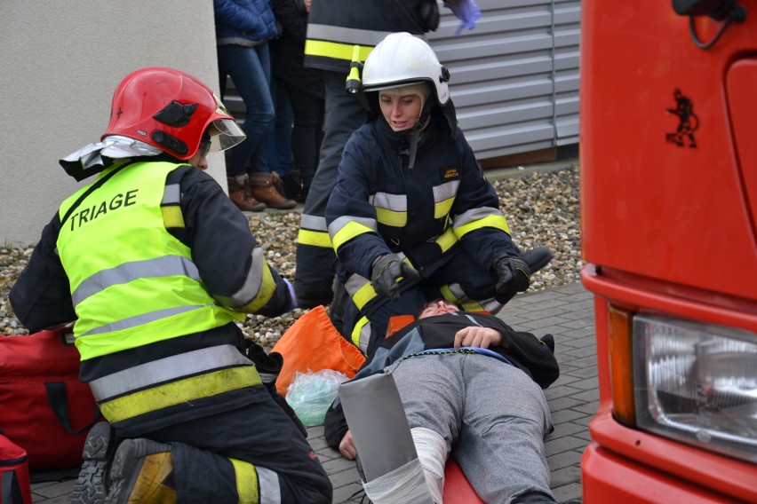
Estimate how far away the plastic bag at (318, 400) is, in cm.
850.0
